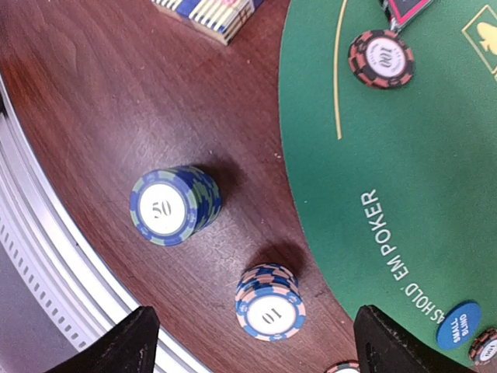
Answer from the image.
What's the fingertip-to-target distance if the target is the blue button at [458, 328] in cm? Roughly is fine. Reply in plain English.
Answer:
Distance from the fingertips to the blue button at [458, 328]: 20 centimeters.
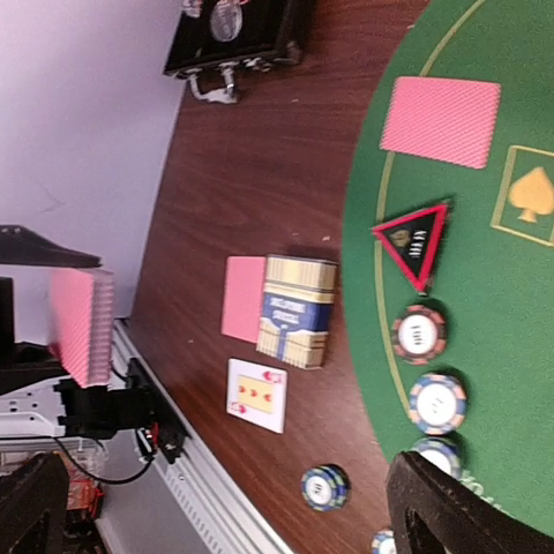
What's the fingertip-to-target distance if the target is the face-up card at [255, 392] in cm? Roughly is fine. Reply in plain English.
Answer:
Distance from the fingertips to the face-up card at [255, 392]: 31 centimeters.
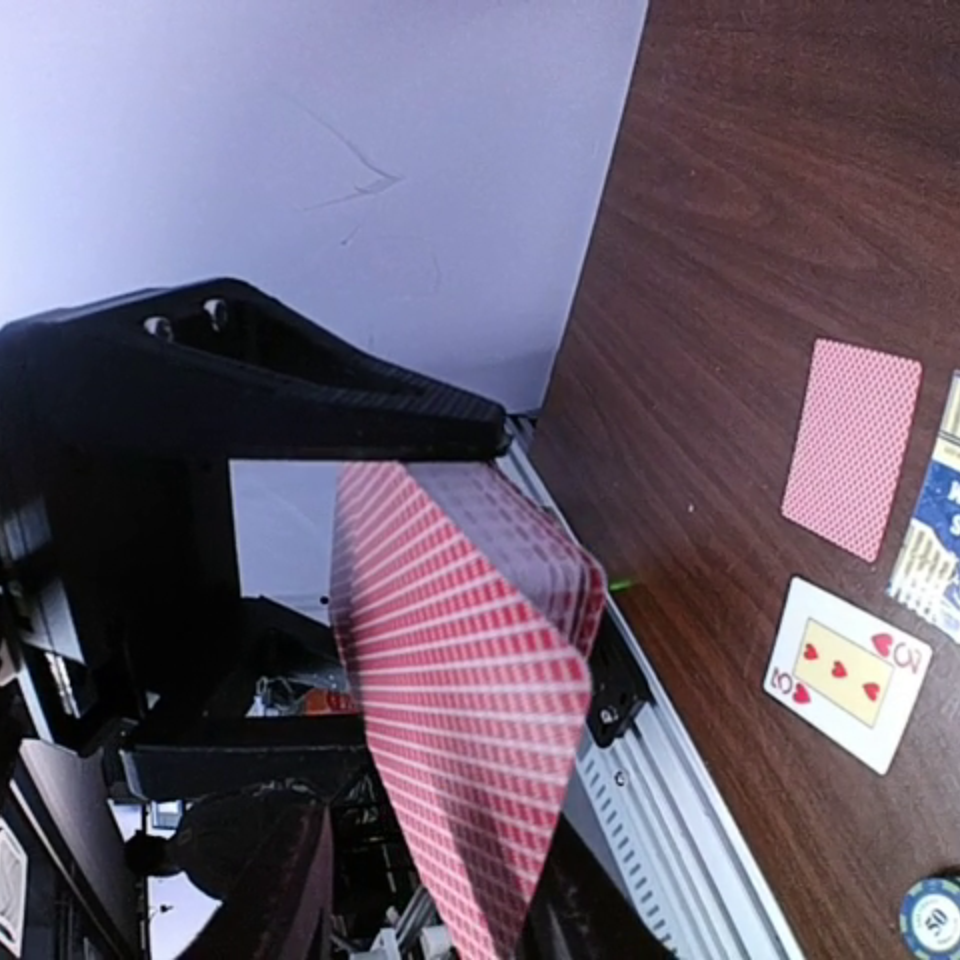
What's the fingertip-to-target distance if the target is the face-up card at [847, 671] in cm? Roughly is fine. Reply in plain English.
Answer:
Distance from the fingertips to the face-up card at [847, 671]: 26 centimeters.
